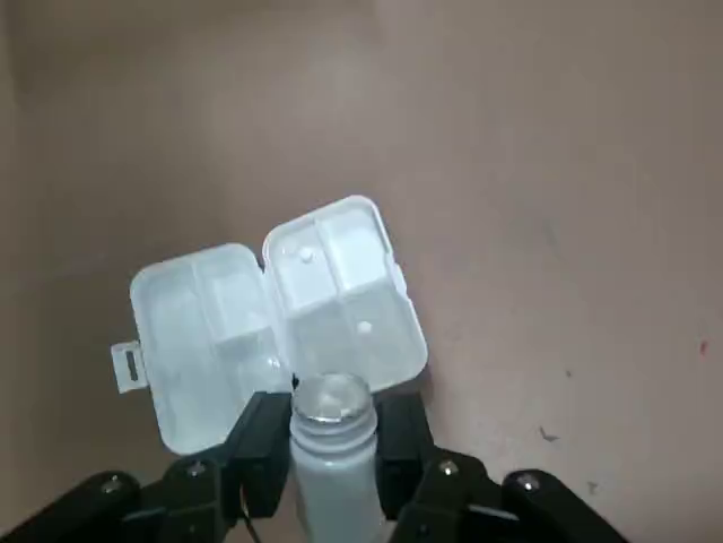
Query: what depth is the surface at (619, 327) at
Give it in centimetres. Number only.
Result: 25
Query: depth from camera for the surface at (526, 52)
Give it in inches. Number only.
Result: 11
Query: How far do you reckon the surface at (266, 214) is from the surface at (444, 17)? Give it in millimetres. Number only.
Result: 183
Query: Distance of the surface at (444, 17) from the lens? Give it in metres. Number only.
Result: 0.30
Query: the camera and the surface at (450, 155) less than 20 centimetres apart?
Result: no
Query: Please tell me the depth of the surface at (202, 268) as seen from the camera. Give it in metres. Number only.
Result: 0.26
